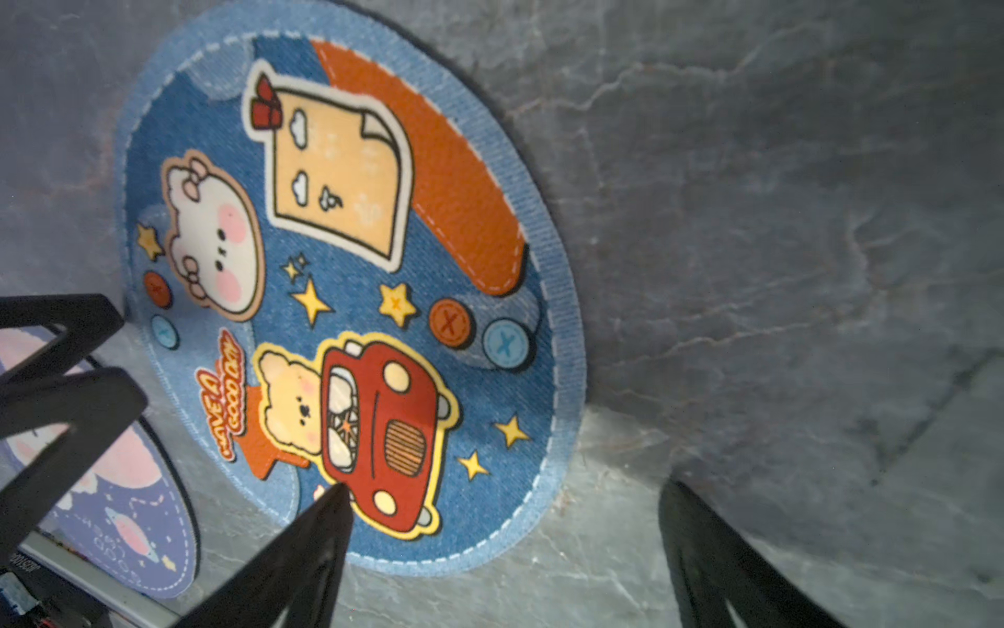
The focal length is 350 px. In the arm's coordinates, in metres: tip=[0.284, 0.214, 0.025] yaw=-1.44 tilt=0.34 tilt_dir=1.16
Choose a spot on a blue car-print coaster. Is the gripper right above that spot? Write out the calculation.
Blue car-print coaster: pixel (353, 306)
Where the gripper would land: (517, 473)
Error right in the image ~ -0.053 m
Error up in the image ~ 0.044 m
Image right, in the arm's axes = (cos(yaw), sin(yaw)) = (cos(-1.44), sin(-1.44)) = (0.130, -0.991)
Image up, in the arm's axes = (-sin(yaw), cos(yaw)) = (0.991, 0.130)
Move = error right * image right + error up * image up = -0.053 * (0.130, -0.991) + 0.044 * (0.991, 0.130) = (0.037, 0.058) m
Target = tip + move = (0.284, 0.214) + (0.037, 0.058) = (0.321, 0.272) m
Length of the move = sqrt(0.037**2 + 0.058**2) = 0.069 m
Lined up (within 0.02 m)? 0.069 >= 0.02, so no
